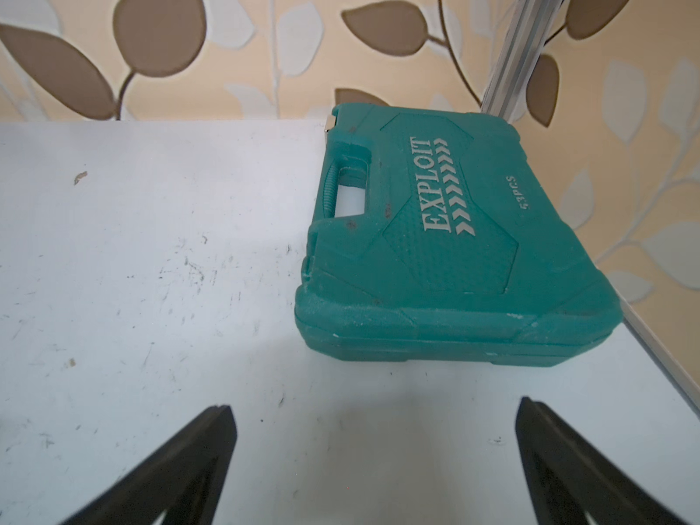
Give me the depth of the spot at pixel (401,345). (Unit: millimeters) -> 170
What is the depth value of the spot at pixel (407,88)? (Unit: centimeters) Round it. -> 40
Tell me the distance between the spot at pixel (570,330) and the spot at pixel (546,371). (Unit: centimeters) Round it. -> 4
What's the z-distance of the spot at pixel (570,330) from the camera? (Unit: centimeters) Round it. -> 16
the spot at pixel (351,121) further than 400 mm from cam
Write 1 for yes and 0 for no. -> 0
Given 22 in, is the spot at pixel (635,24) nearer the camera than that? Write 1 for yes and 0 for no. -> 1
